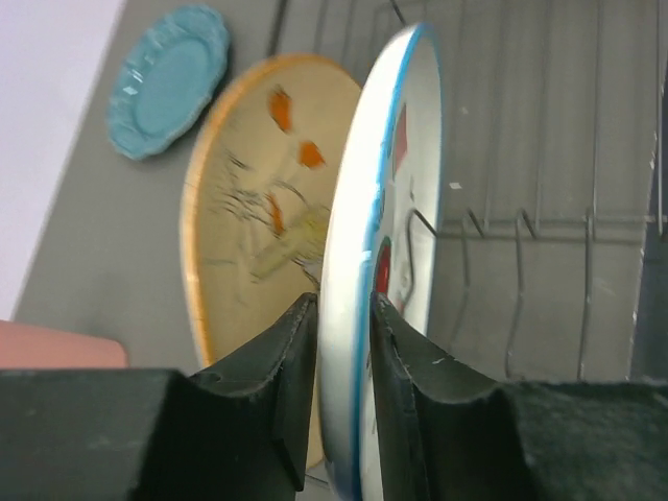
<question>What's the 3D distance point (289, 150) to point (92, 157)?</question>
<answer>50.7 cm</answer>
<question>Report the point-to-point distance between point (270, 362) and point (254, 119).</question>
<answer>10.6 cm</answer>
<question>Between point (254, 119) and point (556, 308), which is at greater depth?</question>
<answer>point (556, 308)</answer>
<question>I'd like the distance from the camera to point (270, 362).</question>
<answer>8.4 cm</answer>
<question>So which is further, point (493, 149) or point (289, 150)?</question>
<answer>point (493, 149)</answer>
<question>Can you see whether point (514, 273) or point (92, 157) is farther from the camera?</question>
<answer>point (92, 157)</answer>
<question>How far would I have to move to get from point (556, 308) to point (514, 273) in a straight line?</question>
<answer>3.3 cm</answer>
